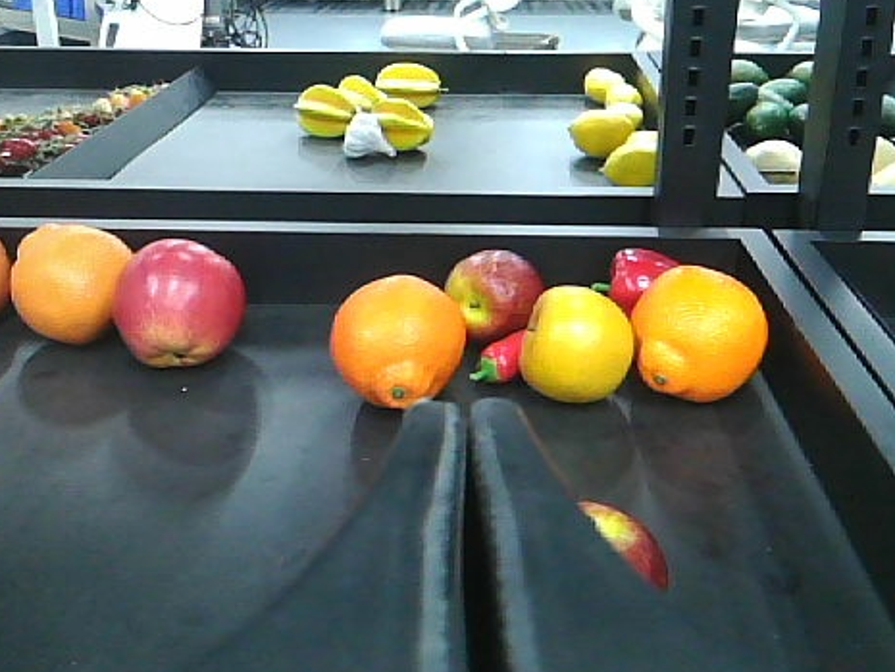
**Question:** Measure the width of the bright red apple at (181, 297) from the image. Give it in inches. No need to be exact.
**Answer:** 4 in

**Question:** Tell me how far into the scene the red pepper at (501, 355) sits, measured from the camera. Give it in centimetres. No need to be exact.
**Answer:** 69 cm

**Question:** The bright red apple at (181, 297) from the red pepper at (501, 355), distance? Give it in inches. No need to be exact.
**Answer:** 9 in

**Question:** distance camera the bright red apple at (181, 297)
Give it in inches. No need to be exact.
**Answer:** 27 in

